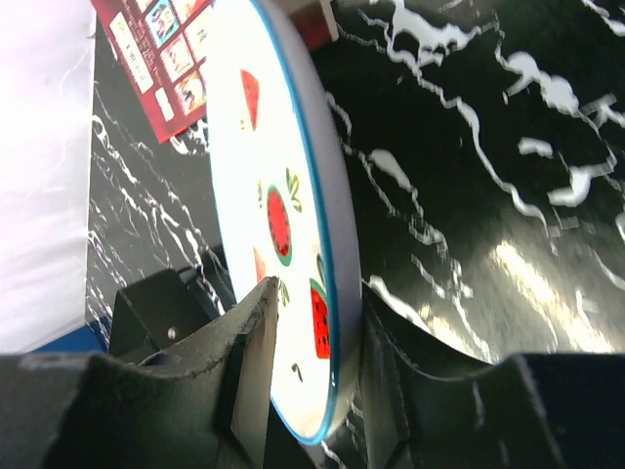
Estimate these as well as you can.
How far away from the viewer does the white plate @ (278, 195) sit? Give it in mm. Roughly is fine. Answer in JSON.
Answer: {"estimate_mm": 199}
What's the as-the-crow-flies distance from the white plate @ (278, 195) to the point at (479, 129)? Give it in mm. Roughly is fine. Answer in JSON.
Answer: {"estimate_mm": 99}
Ranking the point at (479, 129) and the point at (180, 259) by distance from the camera, which comes out farther? Answer in JSON.
Answer: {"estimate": "point at (180, 259)"}
Pick the farther one: the point at (418, 323) or the point at (542, 234). Answer in JSON.
Answer: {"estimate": "point at (418, 323)"}
